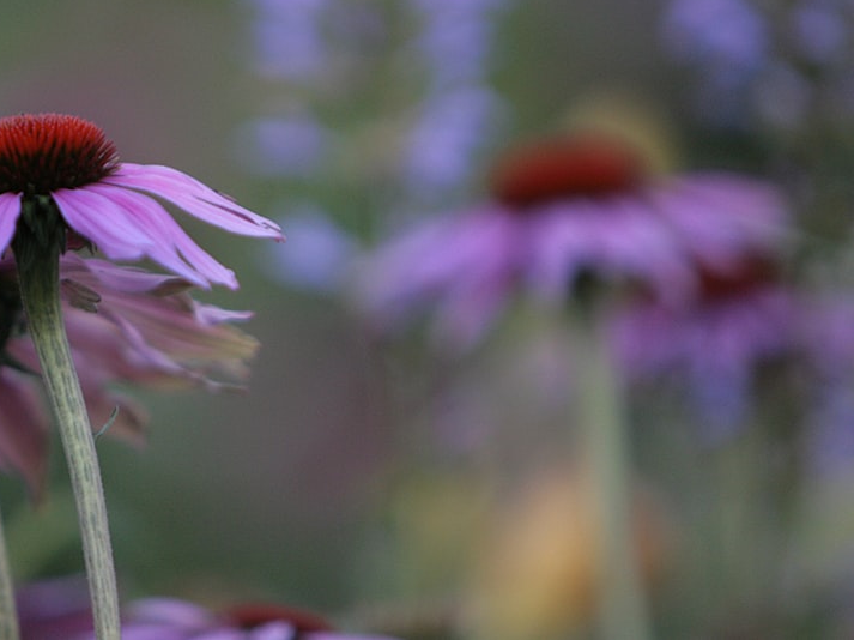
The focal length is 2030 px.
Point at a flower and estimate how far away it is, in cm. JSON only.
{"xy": [35, 179], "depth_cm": 35.3}
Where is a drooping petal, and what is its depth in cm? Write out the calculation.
Pixel: (143, 230)
Edge pixels: (56, 192), (236, 283)
Apparent size = √((236 − 56)² + (283 − 192)²) = 202 px
True size ≈ 3.4 cm
Distance = focal length × true size / apparent size = 2030 × 3.4 / 202 = 34.2 cm
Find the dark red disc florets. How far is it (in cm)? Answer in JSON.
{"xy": [28, 156], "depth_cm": 35.6}
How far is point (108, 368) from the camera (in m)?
0.410
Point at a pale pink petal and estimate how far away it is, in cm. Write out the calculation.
Pixel: (193, 199)
Edge pixels: (119, 168), (282, 235)
Apparent size = √((282 − 119)² + (235 − 168)²) = 176 px
True size ≈ 3.1 cm
Distance = focal length × true size / apparent size = 2030 × 3.1 / 176 = 35.8 cm
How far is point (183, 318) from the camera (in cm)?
39.9
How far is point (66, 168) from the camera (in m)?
0.359
